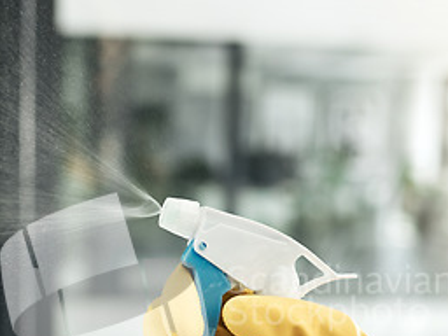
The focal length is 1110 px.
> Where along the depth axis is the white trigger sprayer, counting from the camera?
513 mm.
